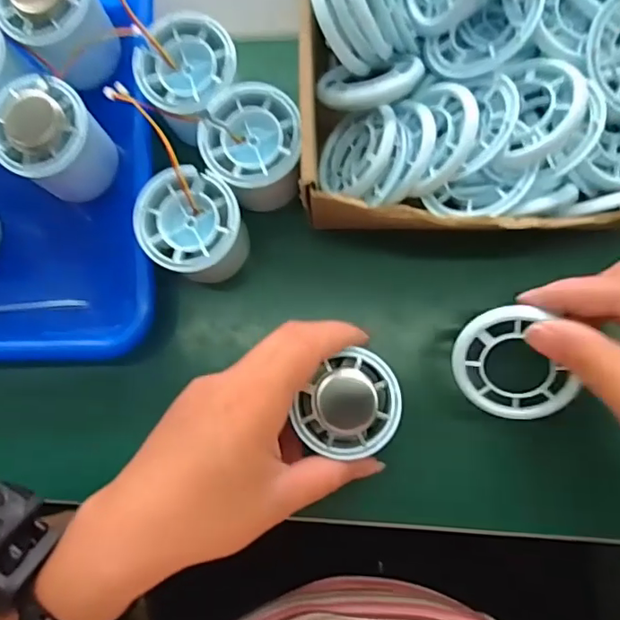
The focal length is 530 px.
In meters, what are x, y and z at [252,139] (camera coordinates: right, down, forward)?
(-0.032, -0.092, 0.291)

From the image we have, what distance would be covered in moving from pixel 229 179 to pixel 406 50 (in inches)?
4.62

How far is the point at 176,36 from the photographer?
29.6 cm

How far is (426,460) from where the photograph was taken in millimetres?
360

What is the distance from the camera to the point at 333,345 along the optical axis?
10.08 inches

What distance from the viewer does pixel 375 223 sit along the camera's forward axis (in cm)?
27.0

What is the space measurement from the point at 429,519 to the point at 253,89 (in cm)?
28.8

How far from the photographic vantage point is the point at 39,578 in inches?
9.49

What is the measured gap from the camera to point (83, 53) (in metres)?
0.32

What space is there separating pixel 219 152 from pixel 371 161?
8.1cm

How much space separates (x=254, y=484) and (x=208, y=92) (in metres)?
0.21

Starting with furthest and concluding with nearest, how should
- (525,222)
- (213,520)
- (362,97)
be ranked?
(362,97), (525,222), (213,520)

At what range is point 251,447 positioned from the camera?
0.750 feet

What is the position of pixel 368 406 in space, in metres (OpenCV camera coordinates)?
(0.028, 0.048, 0.260)

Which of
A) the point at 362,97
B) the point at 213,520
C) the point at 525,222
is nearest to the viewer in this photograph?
the point at 213,520

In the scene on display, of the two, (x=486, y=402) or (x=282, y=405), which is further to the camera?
(x=486, y=402)

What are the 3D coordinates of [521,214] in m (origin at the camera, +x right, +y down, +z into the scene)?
(0.100, -0.045, 0.260)

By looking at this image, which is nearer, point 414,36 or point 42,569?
point 42,569

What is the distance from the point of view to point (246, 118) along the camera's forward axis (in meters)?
0.29

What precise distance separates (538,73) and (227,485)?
246 mm

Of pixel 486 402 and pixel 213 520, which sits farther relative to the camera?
pixel 486 402

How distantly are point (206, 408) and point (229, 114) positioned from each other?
159mm

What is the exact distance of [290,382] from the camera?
0.787 ft
